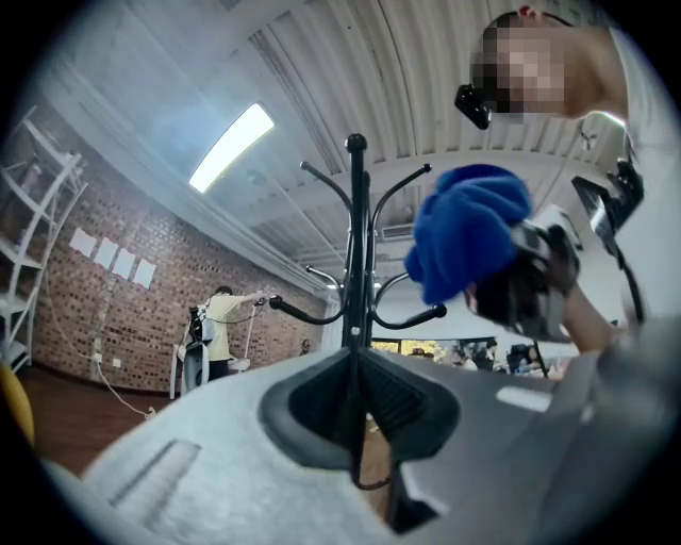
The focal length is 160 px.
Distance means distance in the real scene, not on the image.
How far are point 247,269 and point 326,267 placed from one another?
145.8 cm

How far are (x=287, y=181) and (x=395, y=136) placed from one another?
4.078 ft

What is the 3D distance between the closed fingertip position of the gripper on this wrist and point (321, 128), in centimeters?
165.1

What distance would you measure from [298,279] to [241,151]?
2.974 m

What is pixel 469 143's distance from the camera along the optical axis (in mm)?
1001

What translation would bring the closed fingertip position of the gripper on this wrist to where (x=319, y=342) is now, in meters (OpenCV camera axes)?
(-0.731, 1.925, 4.088)

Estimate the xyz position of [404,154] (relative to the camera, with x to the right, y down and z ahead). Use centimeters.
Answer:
(55.8, -110.2, 127.9)

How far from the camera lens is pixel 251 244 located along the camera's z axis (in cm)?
227.2

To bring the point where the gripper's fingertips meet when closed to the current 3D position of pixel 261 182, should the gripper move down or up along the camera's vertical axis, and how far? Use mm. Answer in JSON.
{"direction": "up", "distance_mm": 775}

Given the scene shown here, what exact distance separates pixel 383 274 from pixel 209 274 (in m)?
3.433

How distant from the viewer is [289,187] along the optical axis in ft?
5.775

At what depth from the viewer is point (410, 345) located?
3.580 m

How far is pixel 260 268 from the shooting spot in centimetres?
267.7

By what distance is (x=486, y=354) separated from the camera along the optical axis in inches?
112.23

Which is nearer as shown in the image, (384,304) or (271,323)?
(271,323)

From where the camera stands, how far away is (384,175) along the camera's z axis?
1310 mm

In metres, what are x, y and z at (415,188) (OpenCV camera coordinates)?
(0.775, -0.916, 1.598)

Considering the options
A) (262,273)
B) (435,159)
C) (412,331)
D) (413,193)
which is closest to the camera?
(435,159)

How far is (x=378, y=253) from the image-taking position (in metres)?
2.370

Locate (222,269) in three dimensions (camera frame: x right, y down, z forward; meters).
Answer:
(-1.801, -0.015, 2.020)

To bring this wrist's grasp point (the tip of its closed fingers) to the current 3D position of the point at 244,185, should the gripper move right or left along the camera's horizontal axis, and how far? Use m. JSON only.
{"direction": "left", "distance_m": 1.313}

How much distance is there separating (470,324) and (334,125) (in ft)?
14.878

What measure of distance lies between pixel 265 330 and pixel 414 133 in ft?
11.262

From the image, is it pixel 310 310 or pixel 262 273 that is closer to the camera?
pixel 262 273

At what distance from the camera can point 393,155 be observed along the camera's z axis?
1293 millimetres

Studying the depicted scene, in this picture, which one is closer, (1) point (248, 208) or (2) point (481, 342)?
(1) point (248, 208)

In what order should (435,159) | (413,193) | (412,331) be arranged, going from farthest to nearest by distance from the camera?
1. (412,331)
2. (413,193)
3. (435,159)
